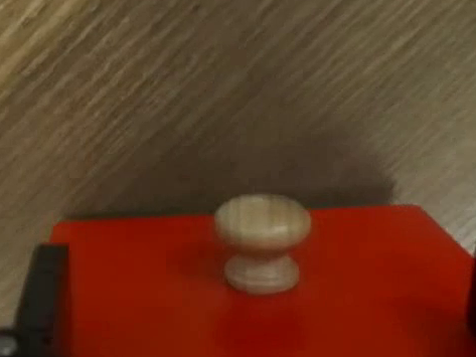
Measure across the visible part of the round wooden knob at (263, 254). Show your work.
Physical size ≈ 2.6 cm
Opposite edges: (263, 194), (263, 295)
Size in the image = 295 - 194 = 101 px
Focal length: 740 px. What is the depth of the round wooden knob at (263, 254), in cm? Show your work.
Distance = focal length × physical size / size in the image = 740 × 2.6 / 101 = 19.0 cm
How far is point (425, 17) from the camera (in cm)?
21.7
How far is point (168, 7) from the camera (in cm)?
21.7
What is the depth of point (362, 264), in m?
0.197
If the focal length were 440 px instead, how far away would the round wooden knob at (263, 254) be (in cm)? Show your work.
Distance = focal length × physical size / size in the image = 440 × 2.6 / 101 = 11.3 cm
